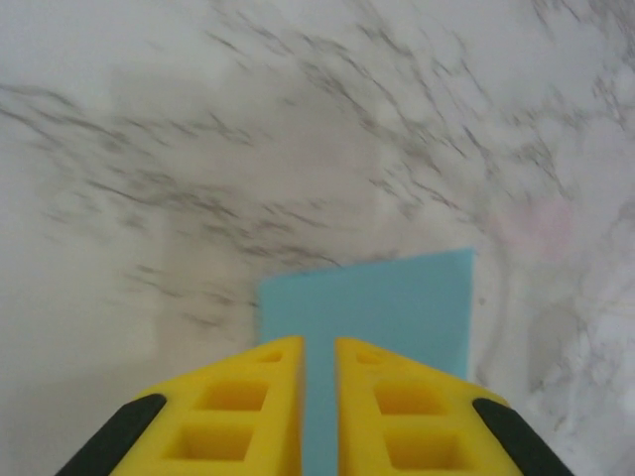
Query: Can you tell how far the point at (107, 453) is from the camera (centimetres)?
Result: From the viewpoint of this photo, the point at (107, 453) is 5.0 cm away.
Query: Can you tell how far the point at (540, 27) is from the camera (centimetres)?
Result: From the viewpoint of this photo, the point at (540, 27) is 17.0 cm away.
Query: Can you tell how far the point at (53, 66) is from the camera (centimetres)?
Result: From the viewpoint of this photo, the point at (53, 66) is 7.5 cm away.
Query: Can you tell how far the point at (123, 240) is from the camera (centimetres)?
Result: From the viewpoint of this photo, the point at (123, 240) is 8.6 cm away.
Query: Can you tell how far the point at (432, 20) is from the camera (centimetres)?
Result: From the viewpoint of this photo, the point at (432, 20) is 13.2 cm away.
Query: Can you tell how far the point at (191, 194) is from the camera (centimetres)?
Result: From the viewpoint of this photo, the point at (191, 194) is 9.3 cm away.
